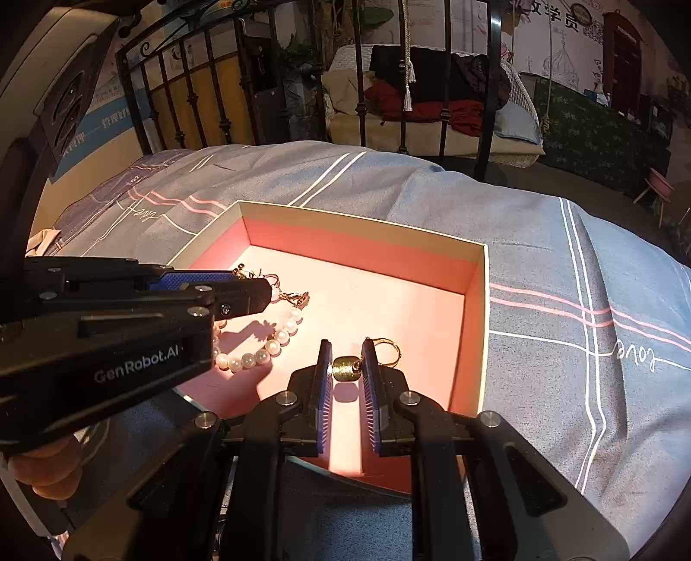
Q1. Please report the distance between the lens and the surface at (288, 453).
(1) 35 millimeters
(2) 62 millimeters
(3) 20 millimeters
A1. 2

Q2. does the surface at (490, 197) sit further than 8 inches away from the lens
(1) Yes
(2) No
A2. 1

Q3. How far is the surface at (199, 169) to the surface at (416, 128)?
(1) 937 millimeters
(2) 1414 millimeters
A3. 1

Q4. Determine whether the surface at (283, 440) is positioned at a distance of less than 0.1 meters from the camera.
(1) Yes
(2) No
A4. 1

